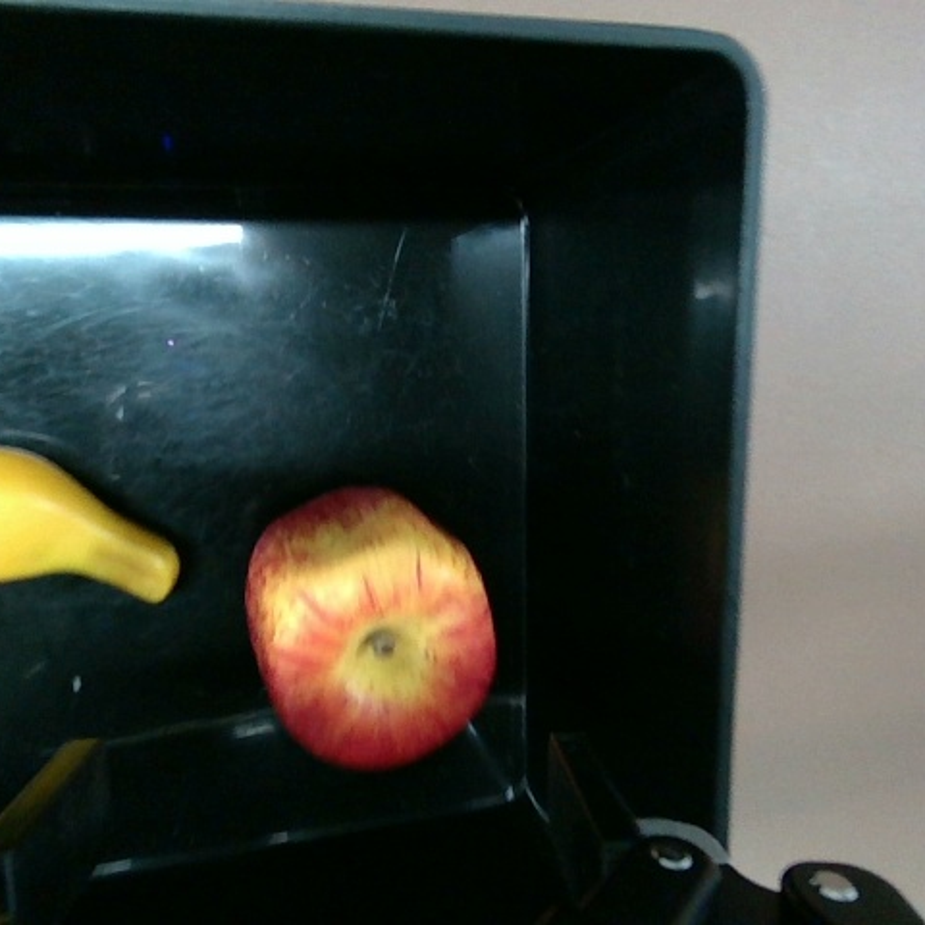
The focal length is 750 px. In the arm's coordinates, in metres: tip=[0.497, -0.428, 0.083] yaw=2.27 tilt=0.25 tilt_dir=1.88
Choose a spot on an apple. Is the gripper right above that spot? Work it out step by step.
Apple: at (367, 606)
Spot straight below the gripper: (316, 699)
Gap right in the image ≈ 0.014 m
Gap up in the image ≈ 0.024 m
Image right, in the arm's axes = (cos(yaw), sin(yaw)) = (cos(2.27), sin(2.27)) = (-0.644, 0.765)
Image up, in the arm's axes = (-sin(yaw), cos(yaw)) = (-0.765, -0.644)
Move = gap right × image right + gap up × image up = 0.014 × (-0.644, 0.765) + 0.024 × (-0.765, -0.644) = (-0.027, -0.005) m
Target = tip + move = (0.497, -0.428) + (-0.027, -0.005) = (0.470, -0.433) m
Distance to move = √((-0.027)² + (-0.005)²) = 0.027 m
Lined up (within 0.02 m)? 0.027 ≥ 0.02, so no
